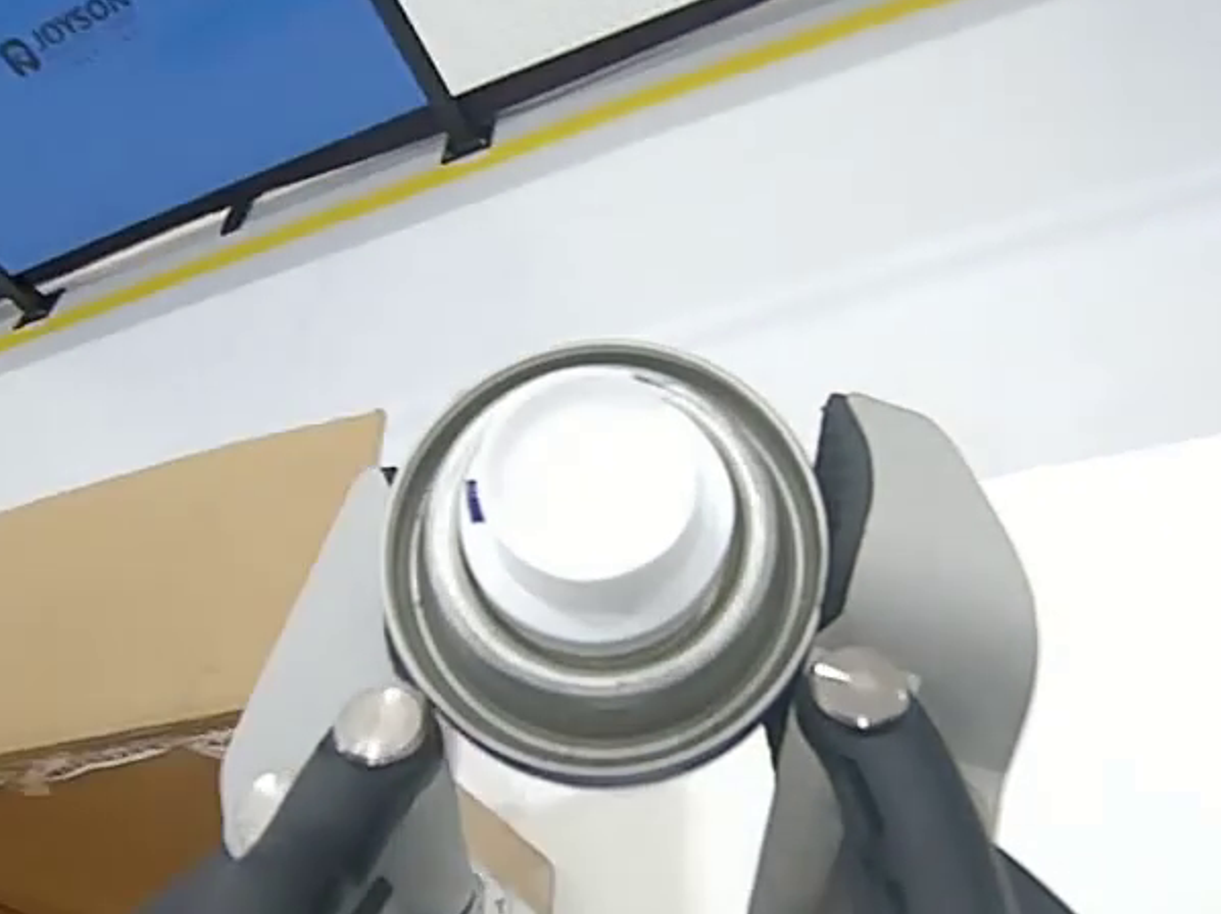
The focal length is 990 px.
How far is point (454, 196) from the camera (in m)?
2.254
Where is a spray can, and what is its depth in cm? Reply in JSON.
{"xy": [609, 525], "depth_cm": 9.2}
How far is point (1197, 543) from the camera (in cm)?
40.0
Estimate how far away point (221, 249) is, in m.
2.523
